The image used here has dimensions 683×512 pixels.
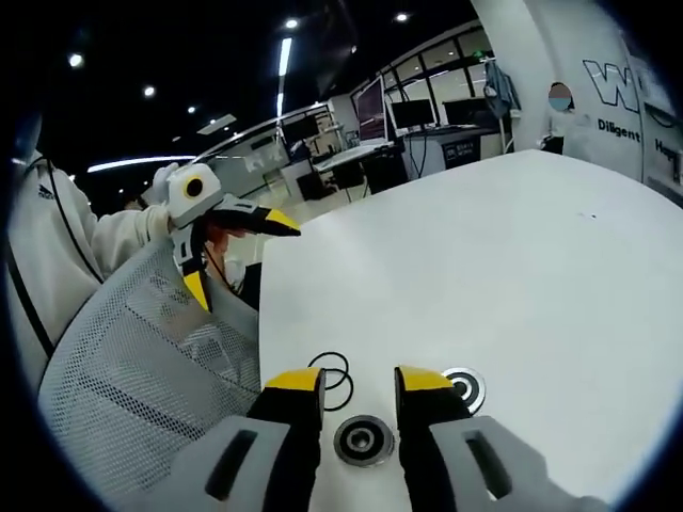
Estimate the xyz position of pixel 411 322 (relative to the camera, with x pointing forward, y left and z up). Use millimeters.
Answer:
(219, -61, -62)

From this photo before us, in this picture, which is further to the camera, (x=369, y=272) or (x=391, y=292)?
(x=369, y=272)

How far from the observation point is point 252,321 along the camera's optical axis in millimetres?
301

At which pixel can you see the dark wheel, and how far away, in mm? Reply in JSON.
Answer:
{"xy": [464, 386], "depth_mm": 127}

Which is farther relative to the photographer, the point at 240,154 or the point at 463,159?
the point at 240,154

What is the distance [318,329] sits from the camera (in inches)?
9.89

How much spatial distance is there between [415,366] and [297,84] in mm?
5135

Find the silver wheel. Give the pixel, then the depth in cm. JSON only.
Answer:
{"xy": [363, 440], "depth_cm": 11.8}

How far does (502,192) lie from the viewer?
0.405 m

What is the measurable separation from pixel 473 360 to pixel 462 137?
225.2 cm

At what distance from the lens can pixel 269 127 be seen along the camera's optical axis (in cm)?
427.0

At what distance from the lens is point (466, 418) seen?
5.6cm

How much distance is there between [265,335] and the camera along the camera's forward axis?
0.266m

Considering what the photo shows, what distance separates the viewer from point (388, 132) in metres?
0.648

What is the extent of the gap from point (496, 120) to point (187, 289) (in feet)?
8.895

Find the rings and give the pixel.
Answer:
[332, 379]

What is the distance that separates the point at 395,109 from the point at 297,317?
270.6cm

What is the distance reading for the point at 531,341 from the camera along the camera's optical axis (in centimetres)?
14.6

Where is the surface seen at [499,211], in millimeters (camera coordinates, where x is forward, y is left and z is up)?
(341, -269, 91)

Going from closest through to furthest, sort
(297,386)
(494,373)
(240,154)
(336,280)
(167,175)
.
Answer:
(297,386) → (494,373) → (167,175) → (336,280) → (240,154)
